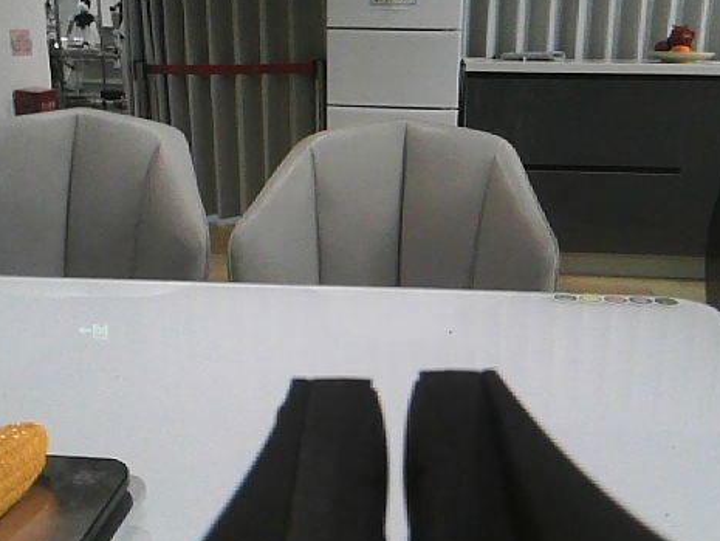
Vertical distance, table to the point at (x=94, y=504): 0.040 m.
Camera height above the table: 0.291 m.
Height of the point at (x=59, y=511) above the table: 0.040 m.
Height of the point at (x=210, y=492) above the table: 0.000 m.
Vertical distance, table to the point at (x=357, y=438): 0.241 m.
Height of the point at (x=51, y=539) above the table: 0.039 m.
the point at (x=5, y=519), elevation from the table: 0.039 m.
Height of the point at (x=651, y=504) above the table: 0.000 m.
